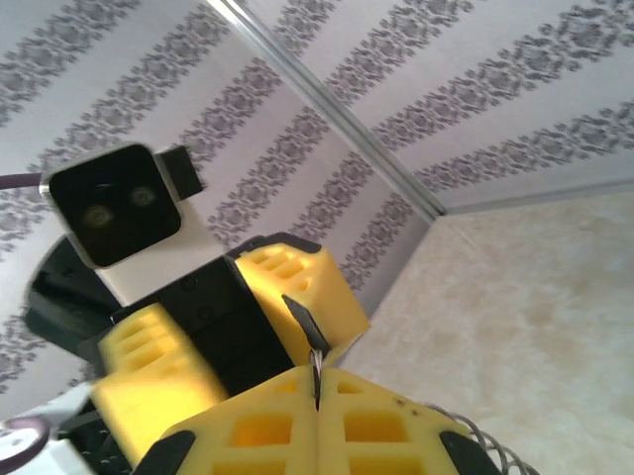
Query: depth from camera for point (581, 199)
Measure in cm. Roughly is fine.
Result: I'd say 56 centimetres.
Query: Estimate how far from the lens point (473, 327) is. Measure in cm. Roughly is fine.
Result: Roughly 56 centimetres from the viewpoint.
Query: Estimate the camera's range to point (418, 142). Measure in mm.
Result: About 758 millimetres from the camera.
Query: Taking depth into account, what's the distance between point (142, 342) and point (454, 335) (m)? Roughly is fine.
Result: Looks like 0.53 metres.
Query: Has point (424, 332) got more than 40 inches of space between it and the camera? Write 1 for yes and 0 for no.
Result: 0
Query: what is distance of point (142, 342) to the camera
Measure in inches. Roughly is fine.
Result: 5 inches, roughly.
